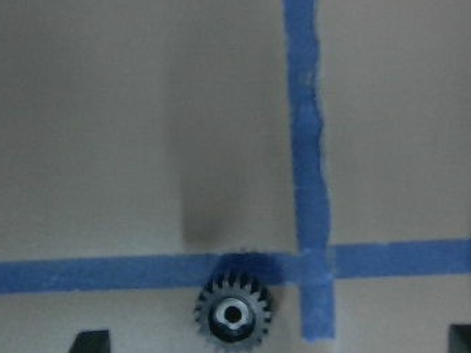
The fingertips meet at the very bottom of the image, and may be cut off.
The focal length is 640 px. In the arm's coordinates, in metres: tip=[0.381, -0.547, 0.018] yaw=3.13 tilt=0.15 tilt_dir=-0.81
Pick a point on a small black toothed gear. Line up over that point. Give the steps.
Small black toothed gear: at (235, 312)
Spot straight below the gripper: (279, 317)
Error right in the image ≈ -0.013 m
Error up in the image ≈ 0.003 m
Image right, in the arm's axes = (cos(yaw), sin(yaw)) = (cos(3.13), sin(3.13)) = (-1.000, 0.012)
Image up, in the arm's axes = (-sin(yaw), cos(yaw)) = (-0.012, -1.000)
Move = error right × image right + error up × image up = -0.013 × (-1.000, 0.012) + 0.003 × (-0.012, -1.000) = (0.013, -0.003) m
Goal = tip + move = (0.381, -0.547) + (0.013, -0.003) = (0.394, -0.550) m
Distance to move = √(0.013² + (-0.003)²) = 0.013 m
Already lined up (within 0.02 m)? 0.013 < 0.02, so yes
